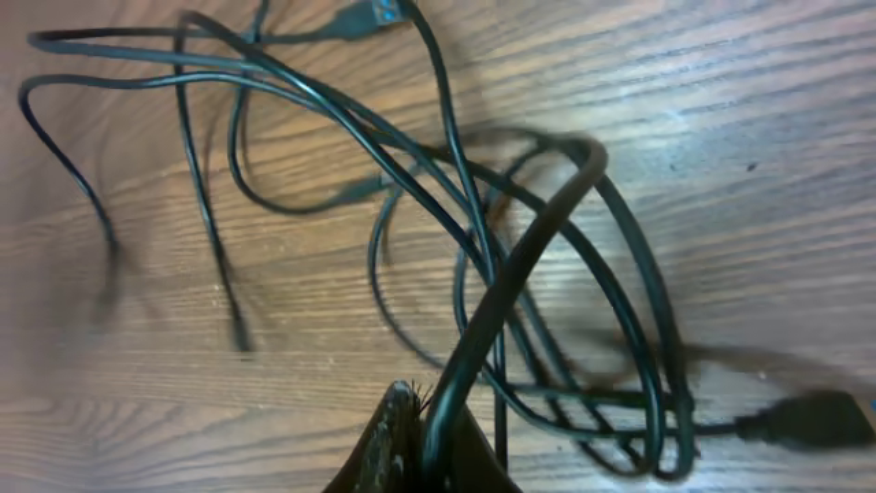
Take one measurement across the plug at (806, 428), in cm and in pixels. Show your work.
True span ≈ 2.0 cm
Edges: (806, 395), (806, 451)
Apparent span = 451 - 395 = 56 px
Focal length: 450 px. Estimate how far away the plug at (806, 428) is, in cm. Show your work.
Depth = focal length · true span / apparent span = 450 · 2.0 / 56 = 16.1 cm
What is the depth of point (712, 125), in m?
0.156
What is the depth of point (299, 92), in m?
0.236
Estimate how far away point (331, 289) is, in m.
0.241
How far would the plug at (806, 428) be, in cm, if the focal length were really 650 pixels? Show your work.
Depth = focal length · true span / apparent span = 650 · 2.0 / 56 = 23.2 cm
